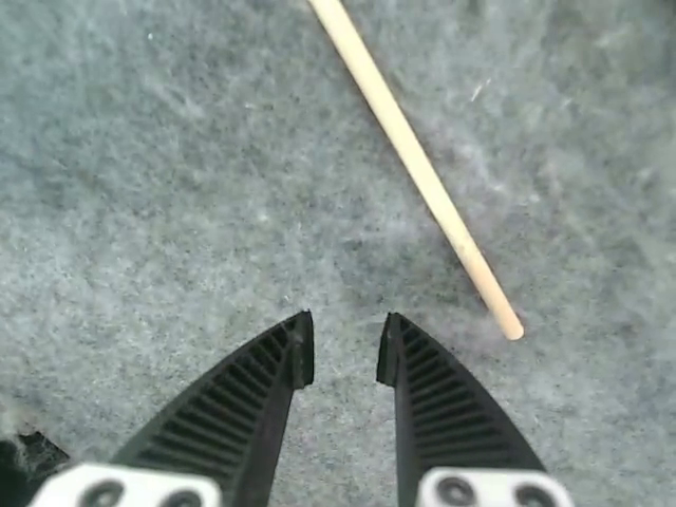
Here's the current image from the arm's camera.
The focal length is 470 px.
depth to the surface at (307, 397) (cm)	15.5
farthest of the surface at (141, 456) and the surface at (536, 79)	surface at (536, 79)
depth of the single chopstick at (417, 163) (cm)	12.2
how much farther the surface at (322, 449) is than the surface at (463, 312) (cm)	2.1
depth to the surface at (483, 143) (cm)	12.3
